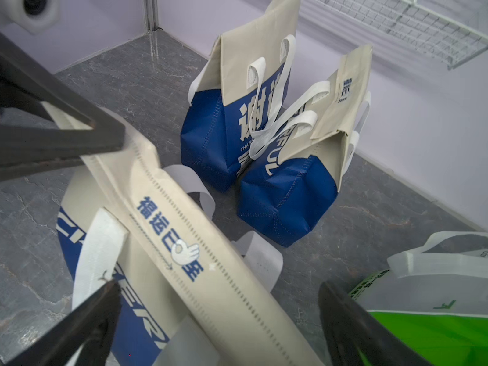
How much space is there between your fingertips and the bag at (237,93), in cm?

about 23.4 cm

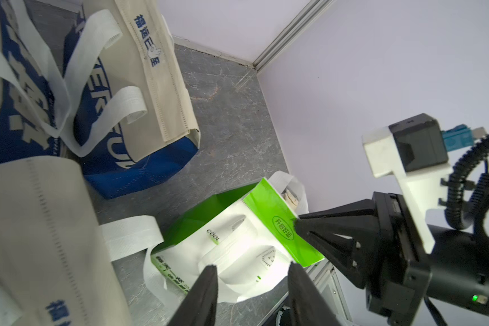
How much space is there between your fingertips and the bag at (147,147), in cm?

about 16.3 cm

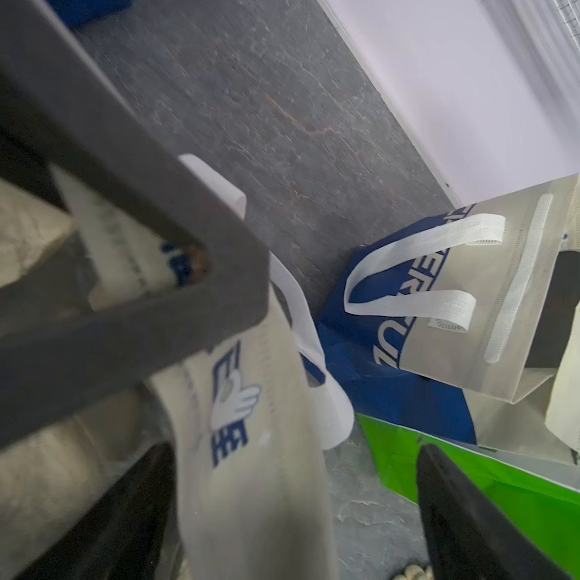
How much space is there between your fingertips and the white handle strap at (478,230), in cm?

about 25.3 cm

